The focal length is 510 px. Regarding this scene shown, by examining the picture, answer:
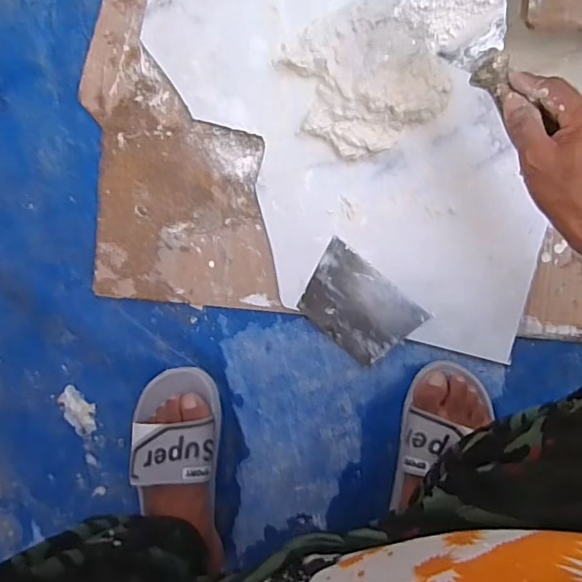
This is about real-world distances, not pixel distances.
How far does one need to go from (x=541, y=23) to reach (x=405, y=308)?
333 millimetres

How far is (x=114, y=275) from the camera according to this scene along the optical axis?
67.3 centimetres

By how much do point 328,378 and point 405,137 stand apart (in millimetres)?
315

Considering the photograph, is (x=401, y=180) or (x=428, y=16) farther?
(x=401, y=180)

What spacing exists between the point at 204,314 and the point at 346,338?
18.7 cm

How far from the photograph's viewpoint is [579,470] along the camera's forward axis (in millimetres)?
280

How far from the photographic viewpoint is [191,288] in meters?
0.669

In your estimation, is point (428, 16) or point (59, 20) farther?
point (59, 20)

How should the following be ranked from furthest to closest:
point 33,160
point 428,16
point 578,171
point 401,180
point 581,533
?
point 33,160 > point 401,180 > point 428,16 > point 578,171 > point 581,533

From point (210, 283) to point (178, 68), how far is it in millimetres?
270

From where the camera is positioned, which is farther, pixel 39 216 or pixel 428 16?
pixel 39 216

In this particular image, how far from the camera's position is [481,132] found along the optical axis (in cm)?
58.8

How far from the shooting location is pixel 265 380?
0.666m

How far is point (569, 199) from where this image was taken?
39.5 cm

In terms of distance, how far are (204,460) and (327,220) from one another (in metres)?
0.328

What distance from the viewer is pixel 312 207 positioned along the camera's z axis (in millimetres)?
622

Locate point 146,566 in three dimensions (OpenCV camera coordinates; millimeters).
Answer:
(-150, 287, 550)

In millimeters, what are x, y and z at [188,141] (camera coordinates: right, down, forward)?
(-129, -188, 645)

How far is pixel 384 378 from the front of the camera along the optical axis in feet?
2.140

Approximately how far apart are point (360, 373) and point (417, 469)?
13.3 centimetres

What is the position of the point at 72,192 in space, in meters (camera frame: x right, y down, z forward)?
(-0.282, -0.129, 0.674)

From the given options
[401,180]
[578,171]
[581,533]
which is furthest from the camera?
[401,180]

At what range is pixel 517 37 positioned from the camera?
0.585 metres
